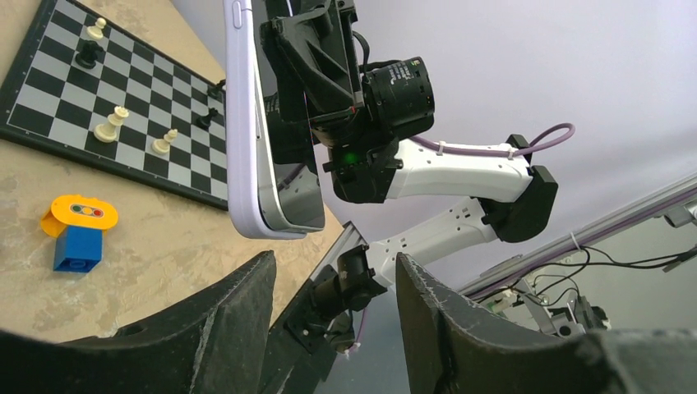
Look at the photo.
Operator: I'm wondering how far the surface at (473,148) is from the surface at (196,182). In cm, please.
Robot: About 41.3 centimeters
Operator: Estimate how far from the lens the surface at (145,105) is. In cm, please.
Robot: About 55.4 centimeters
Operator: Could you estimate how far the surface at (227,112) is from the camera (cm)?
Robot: About 13.6 centimeters
